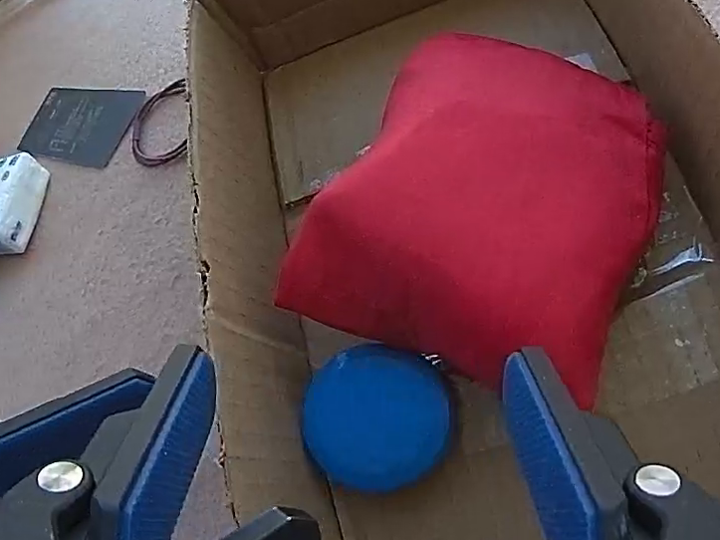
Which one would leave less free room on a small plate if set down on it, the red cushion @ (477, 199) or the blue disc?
The red cushion
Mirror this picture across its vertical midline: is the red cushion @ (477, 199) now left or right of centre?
Left
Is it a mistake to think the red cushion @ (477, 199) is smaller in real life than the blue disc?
Yes
